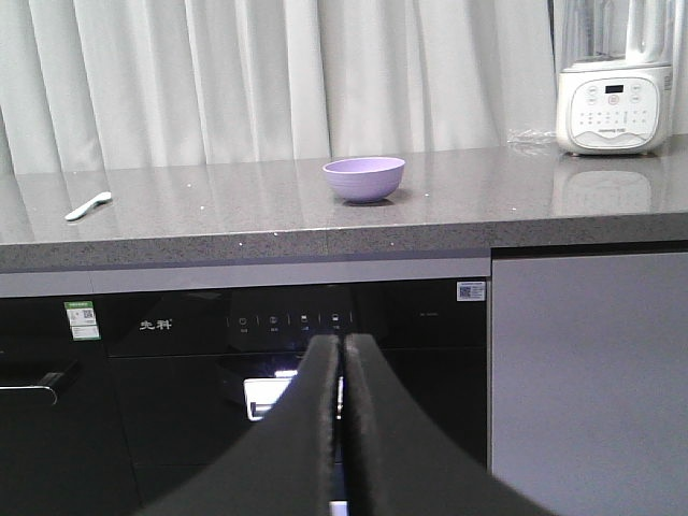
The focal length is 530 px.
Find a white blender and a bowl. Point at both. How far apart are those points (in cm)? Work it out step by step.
White blender: at (617, 70), depth ≈ 98.4 cm
Bowl: at (361, 180), depth ≈ 79.8 cm
Offset across the image ≈ 52.5 cm
Depth offset = 98.4 - 79.8 = 18.6 cm
Total distance = √(offset across the image² + depth offset²) = √(52.5² + 18.6²) = 55.7 cm
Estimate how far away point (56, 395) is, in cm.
82.9
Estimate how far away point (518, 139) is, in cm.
129.6
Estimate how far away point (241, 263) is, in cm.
77.0
